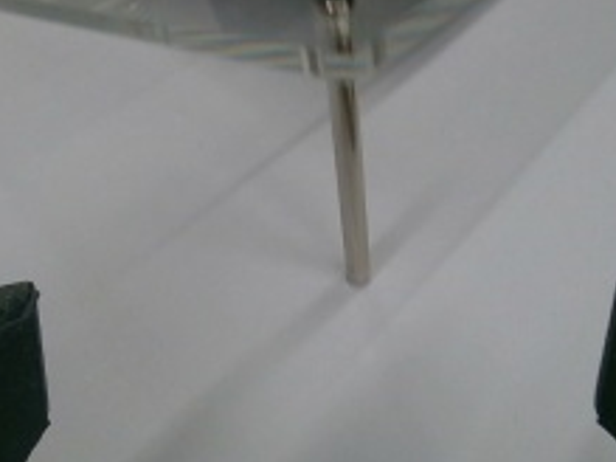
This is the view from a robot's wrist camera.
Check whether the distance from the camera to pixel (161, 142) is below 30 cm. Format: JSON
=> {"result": true}
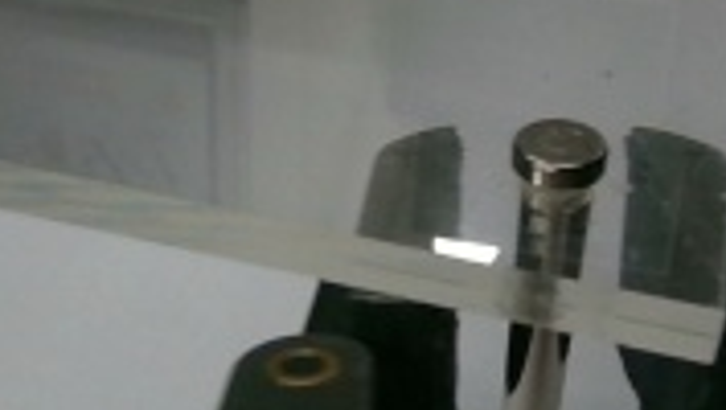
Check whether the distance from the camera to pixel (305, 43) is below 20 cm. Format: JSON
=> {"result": true}
